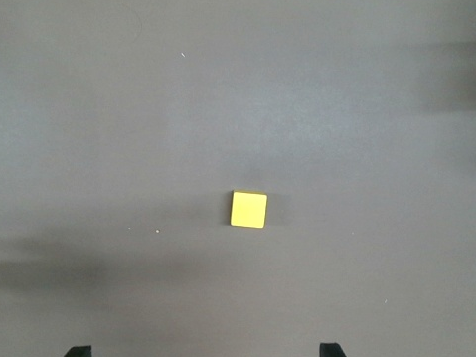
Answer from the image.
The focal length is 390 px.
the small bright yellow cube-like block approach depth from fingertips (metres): 0.404
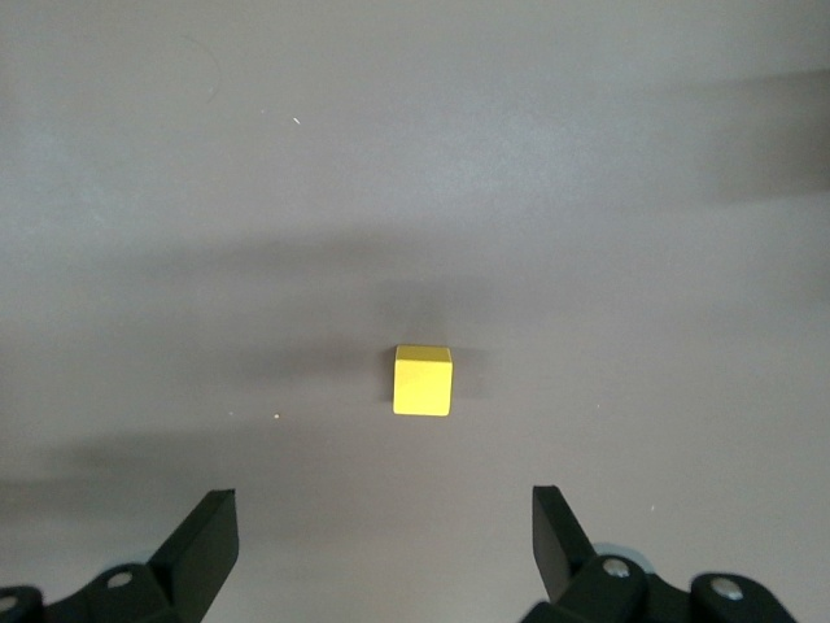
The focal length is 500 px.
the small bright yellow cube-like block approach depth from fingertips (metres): 0.263
